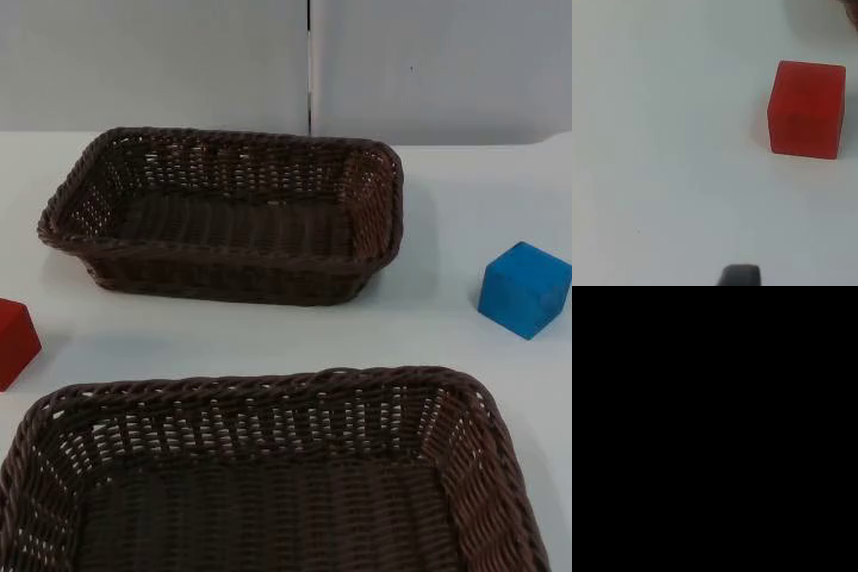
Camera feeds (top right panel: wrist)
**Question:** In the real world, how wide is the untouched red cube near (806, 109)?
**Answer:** The breadth of the untouched red cube near (806, 109) is about 0.051 meters.

